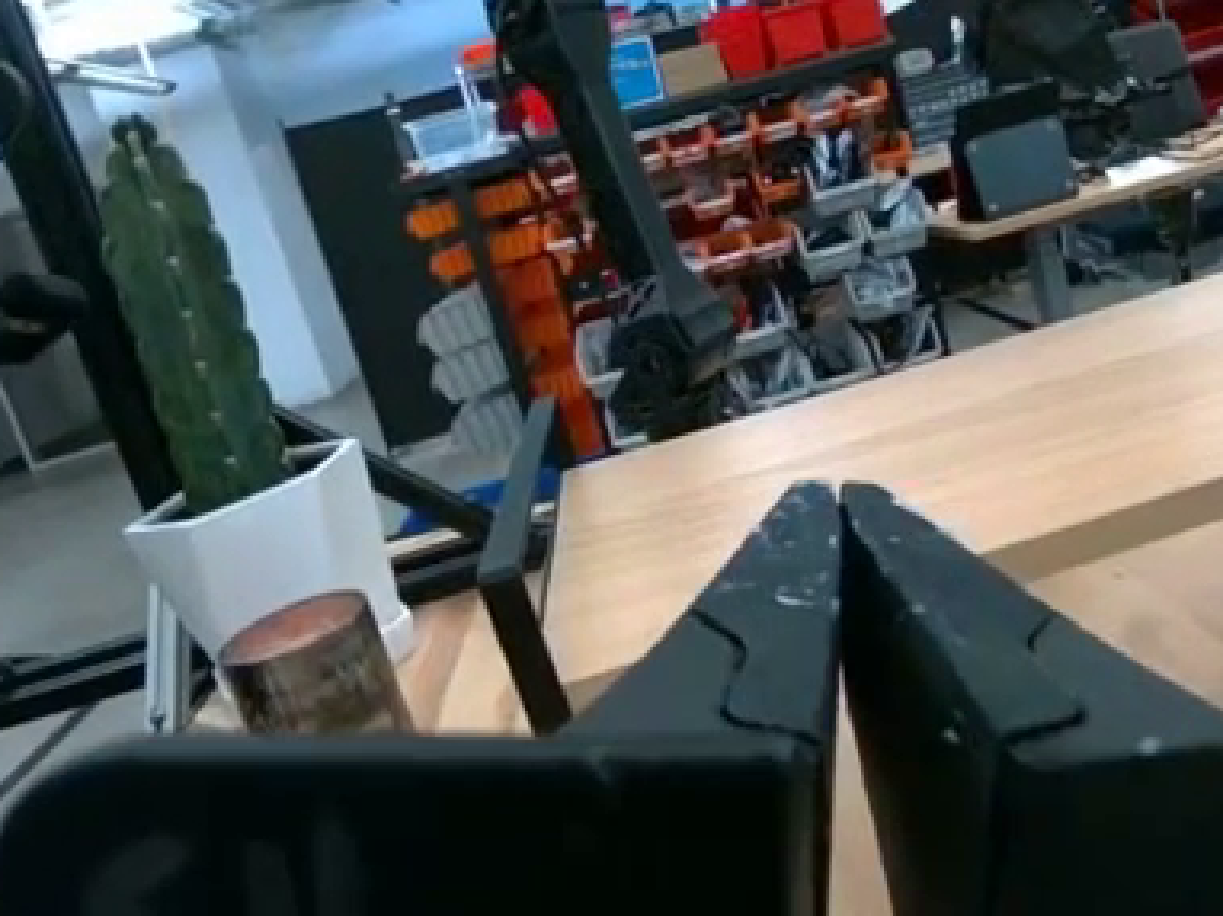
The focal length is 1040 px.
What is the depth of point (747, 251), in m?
2.418
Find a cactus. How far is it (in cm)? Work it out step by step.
Location: (161, 248)
Opposite edges: (121, 122), (245, 493)
Span in the image = √((245 − 121)² + (493 − 122)²) = 391 px
Actual span ≈ 23.3 cm
Distance from the camera = focal length × actual span / span in the image = 1040 × 23.3 / 391 = 62.0 cm
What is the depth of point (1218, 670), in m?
0.429
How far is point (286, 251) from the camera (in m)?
4.950
